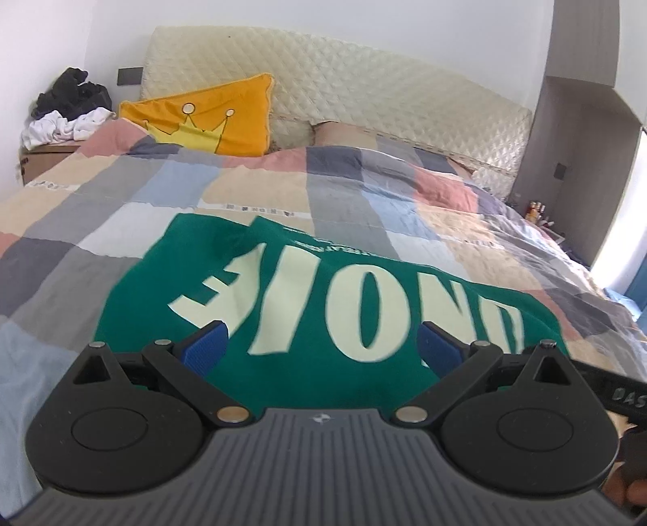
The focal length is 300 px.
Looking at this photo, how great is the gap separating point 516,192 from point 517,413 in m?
1.609

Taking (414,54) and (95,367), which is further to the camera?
(414,54)

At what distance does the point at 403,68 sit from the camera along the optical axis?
1.037 m

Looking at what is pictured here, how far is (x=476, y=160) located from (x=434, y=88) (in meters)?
0.371

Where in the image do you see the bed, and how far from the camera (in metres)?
(121, 211), 0.489 metres

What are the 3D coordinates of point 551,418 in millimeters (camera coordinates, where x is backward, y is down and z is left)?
(-47, 38, -53)

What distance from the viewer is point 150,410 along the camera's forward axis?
56 millimetres

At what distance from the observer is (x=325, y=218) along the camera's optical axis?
0.645 meters

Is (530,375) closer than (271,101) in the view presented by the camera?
Yes

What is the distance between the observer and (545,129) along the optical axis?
1.152m

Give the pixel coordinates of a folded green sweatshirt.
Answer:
[282, 291]

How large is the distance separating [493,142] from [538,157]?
1.104 ft

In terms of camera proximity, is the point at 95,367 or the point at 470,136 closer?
the point at 95,367

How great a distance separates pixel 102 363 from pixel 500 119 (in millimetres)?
1518

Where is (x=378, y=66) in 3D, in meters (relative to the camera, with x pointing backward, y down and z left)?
(-1.032, -0.746, -0.220)

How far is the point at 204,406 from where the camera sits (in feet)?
0.206

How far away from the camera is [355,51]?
1.002 m

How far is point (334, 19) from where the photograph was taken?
0.971 metres

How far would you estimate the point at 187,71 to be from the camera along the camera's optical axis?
0.956 meters
